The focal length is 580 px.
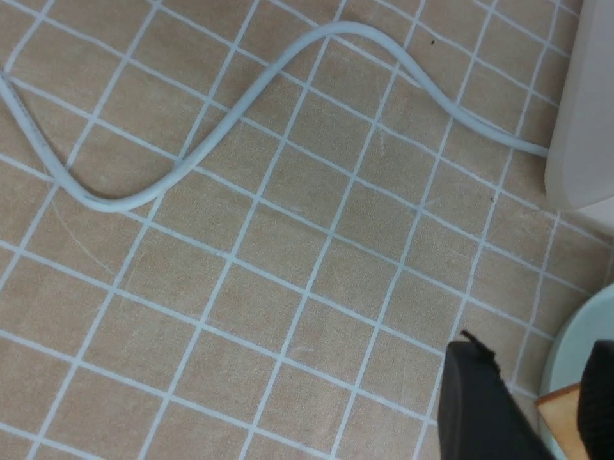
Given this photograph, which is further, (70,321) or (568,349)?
(568,349)

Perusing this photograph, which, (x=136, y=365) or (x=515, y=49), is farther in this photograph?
(x=515, y=49)

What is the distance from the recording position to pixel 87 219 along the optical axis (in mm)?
305

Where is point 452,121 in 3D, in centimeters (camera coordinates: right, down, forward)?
(9.7, -7.2, 38.5)

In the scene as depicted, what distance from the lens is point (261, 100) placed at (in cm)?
34.7

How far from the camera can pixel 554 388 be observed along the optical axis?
1.198 feet

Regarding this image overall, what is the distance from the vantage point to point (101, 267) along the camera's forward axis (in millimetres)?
303

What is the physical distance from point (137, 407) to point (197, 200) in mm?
114

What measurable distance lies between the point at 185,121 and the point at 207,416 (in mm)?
164

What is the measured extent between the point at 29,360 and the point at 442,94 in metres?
0.29

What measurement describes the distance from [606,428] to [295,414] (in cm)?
23.1

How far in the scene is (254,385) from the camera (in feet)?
1.04

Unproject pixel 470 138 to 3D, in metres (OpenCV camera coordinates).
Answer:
(0.109, -0.061, 0.386)

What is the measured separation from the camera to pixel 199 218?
322 mm

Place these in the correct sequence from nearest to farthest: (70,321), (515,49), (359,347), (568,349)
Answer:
(70,321) < (359,347) < (568,349) < (515,49)

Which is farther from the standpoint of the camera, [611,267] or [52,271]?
[611,267]

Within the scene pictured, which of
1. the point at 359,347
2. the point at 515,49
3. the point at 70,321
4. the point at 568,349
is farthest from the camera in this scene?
the point at 515,49

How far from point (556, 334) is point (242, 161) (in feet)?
0.76

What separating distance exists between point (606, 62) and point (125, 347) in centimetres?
32.7

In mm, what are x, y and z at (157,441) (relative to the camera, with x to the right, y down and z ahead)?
(-76, 108, 297)

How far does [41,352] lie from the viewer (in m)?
0.29

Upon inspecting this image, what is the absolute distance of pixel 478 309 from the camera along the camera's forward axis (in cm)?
36.5

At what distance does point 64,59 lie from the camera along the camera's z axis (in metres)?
0.32
